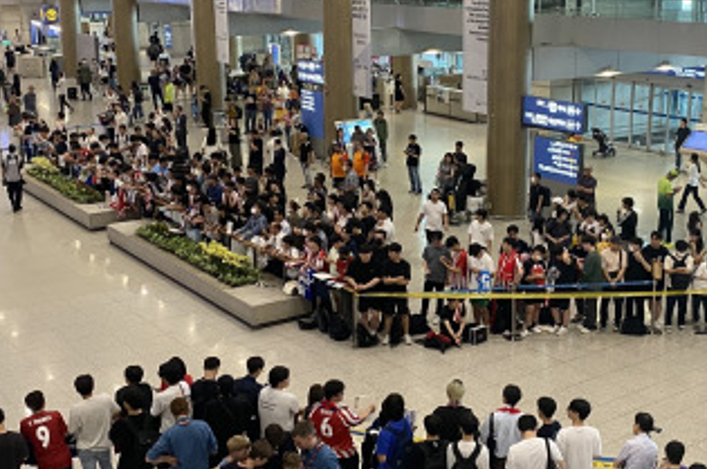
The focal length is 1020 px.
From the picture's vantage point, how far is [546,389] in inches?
465

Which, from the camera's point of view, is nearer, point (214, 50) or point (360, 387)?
point (360, 387)

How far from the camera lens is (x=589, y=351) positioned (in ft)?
43.2

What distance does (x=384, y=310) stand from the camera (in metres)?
13.6

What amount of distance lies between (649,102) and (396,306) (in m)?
17.7

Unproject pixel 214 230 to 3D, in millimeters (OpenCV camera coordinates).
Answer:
(-2294, -62, 17400)

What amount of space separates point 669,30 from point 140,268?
11.1 metres

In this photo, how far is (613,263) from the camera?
546 inches

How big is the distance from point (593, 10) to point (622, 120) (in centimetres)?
951

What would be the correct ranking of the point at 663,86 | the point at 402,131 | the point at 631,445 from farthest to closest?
the point at 402,131, the point at 663,86, the point at 631,445

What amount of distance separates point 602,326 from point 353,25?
39.5 feet

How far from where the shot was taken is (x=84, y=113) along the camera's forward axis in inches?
1501

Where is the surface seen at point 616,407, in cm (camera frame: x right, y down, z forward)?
(293, 193, 1115)

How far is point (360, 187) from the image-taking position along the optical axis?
19926 mm

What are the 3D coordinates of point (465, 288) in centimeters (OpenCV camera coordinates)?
(155, 74, 1402)

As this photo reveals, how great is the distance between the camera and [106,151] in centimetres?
2369

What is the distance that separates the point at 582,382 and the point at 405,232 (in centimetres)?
814

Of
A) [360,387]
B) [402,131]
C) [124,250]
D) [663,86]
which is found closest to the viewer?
[360,387]

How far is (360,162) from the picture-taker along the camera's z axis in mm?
21924

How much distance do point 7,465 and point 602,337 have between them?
320 inches

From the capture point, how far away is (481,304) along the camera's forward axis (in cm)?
1375

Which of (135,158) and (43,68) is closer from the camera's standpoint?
(135,158)
